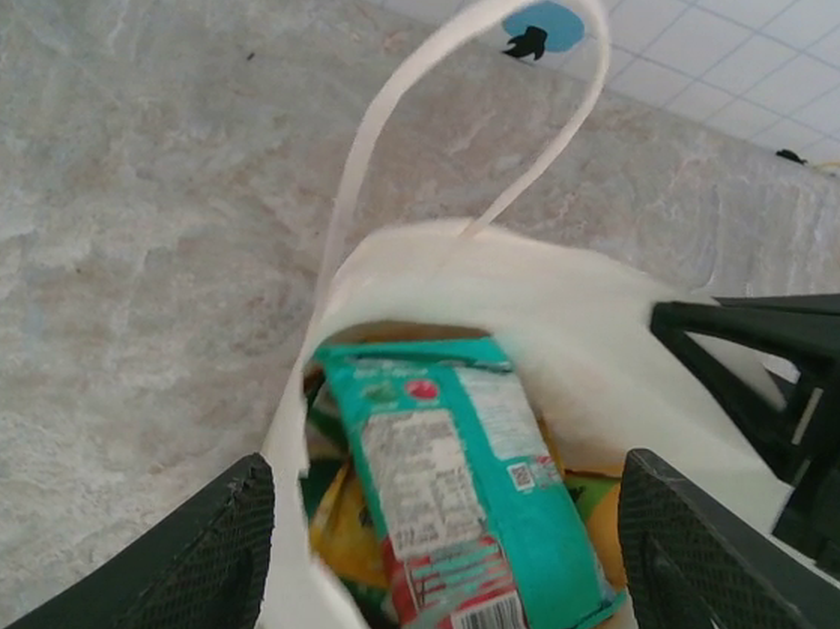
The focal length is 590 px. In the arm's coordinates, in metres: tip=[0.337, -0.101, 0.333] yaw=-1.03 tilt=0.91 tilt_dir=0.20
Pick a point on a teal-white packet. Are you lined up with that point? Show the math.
Teal-white packet: pixel (456, 502)
Going straight down, the gripper lands at: (246, 497)
Offset right in the image: about 0.072 m
Offset up in the image: about -0.003 m
Image right, in the arm's axes = (cos(yaw), sin(yaw)) = (cos(-1.03), sin(-1.03)) = (0.515, -0.857)
Image up, in the arm's axes = (-sin(yaw), cos(yaw)) = (0.857, 0.515)
Move = offset right * image right + offset up * image up = 0.072 * (0.515, -0.857) + (-0.003) * (0.857, 0.515) = (0.035, -0.063) m
New position = tip + move = (0.337, -0.101) + (0.035, -0.063) = (0.372, -0.164) m
Distance to move = sqrt(0.035^2 + (-0.063)^2) = 0.072 m
Lined up (within 0.02 m)? 0.072 >= 0.02, so no
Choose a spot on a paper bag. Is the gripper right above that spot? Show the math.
Paper bag: pixel (561, 322)
Going straight down, the gripper lands at: (246, 497)
Offset right in the image: about 0.119 m
Offset up in the image: about 0.078 m
Image right, in the arm's axes = (cos(yaw), sin(yaw)) = (cos(-1.03), sin(-1.03)) = (0.515, -0.857)
Image up, in the arm's axes = (-sin(yaw), cos(yaw)) = (0.857, 0.515)
Move = offset right * image right + offset up * image up = 0.119 * (0.515, -0.857) + 0.078 * (0.857, 0.515) = (0.128, -0.062) m
New position = tip + move = (0.337, -0.101) + (0.128, -0.062) = (0.465, -0.163) m
Distance to move = sqrt(0.128^2 + (-0.062)^2) = 0.142 m
Lined up (within 0.02 m)? 0.142 >= 0.02, so no
